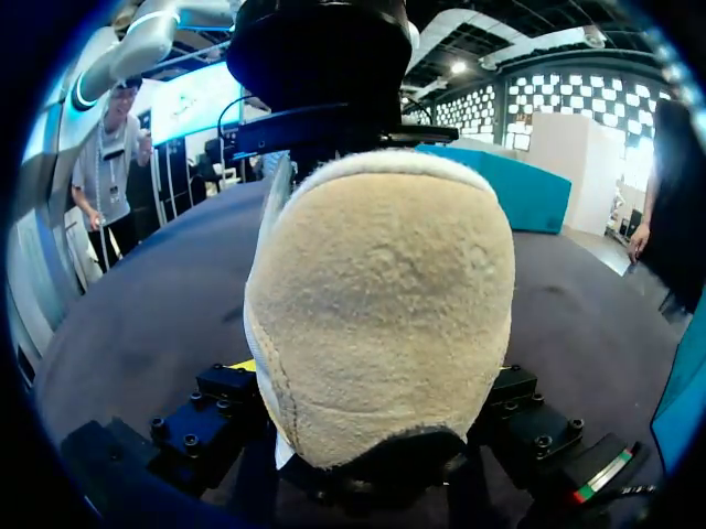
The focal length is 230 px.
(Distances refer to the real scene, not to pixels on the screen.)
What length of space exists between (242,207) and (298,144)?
1.419 feet

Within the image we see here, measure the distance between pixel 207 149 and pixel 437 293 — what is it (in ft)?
14.717

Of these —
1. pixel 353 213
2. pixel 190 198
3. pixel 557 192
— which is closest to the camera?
pixel 353 213

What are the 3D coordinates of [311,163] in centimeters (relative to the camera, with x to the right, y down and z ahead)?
(-3.0, -5.7, 11.1)

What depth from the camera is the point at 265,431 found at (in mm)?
70

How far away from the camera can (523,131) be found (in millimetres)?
4053

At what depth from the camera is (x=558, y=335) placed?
0.499ft

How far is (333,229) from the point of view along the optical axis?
4.7cm

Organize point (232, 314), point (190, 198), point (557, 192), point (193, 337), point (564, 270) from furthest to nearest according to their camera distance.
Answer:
1. point (190, 198)
2. point (557, 192)
3. point (564, 270)
4. point (232, 314)
5. point (193, 337)

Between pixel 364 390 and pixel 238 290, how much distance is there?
19.0 cm

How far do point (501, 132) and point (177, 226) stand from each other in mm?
6982

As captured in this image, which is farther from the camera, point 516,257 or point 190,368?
point 516,257

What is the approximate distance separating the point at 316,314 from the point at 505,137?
22.636 feet

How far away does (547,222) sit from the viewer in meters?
0.407

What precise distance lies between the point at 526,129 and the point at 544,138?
55.9 cm

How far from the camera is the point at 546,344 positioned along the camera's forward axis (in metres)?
0.145

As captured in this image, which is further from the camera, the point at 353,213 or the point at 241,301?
the point at 241,301

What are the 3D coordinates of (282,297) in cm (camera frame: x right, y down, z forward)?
(-2.0, 0.6, 5.1)

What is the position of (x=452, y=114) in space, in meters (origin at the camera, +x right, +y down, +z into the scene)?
(2.510, -4.674, 5.434)

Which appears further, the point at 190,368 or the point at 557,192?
the point at 557,192

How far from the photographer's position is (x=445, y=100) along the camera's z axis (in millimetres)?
5406

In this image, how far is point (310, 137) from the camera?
0.100m

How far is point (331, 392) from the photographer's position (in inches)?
1.93
